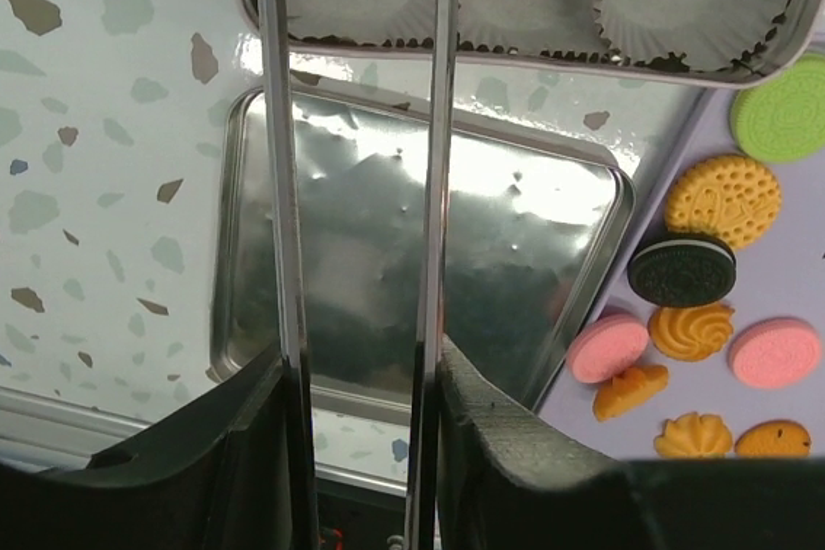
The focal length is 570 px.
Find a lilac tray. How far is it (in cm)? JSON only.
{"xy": [798, 271], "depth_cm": 27.8}
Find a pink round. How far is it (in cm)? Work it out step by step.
Position in the image: (610, 345)
Opposite edges: (570, 370), (643, 325)
Apparent span = sqrt((643 - 570)**2 + (370 - 325)**2) = 86 px
Actual span ~ 4.3 cm
Depth = focal length * actual span / apparent span = 570 * 4.3 / 86 = 28.5 cm
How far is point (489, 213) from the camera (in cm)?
27.3
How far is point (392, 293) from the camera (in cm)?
30.0
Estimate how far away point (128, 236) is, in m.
0.292
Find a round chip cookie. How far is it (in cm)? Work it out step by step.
Position in the image: (726, 198)
Opposite edges: (675, 183), (778, 215)
Apparent span = sqrt((778 - 675)**2 + (215 - 183)**2) = 108 px
Actual span ~ 4.9 cm
Depth = focal length * actual span / apparent span = 570 * 4.9 / 108 = 25.9 cm
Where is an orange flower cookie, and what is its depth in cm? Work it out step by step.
Position in the image: (684, 333)
Opposite edges: (651, 336), (732, 330)
Apparent span = sqrt((732 - 651)**2 + (336 - 330)**2) = 81 px
Actual span ~ 4.0 cm
Depth = focal length * actual span / apparent span = 570 * 4.0 / 81 = 28.1 cm
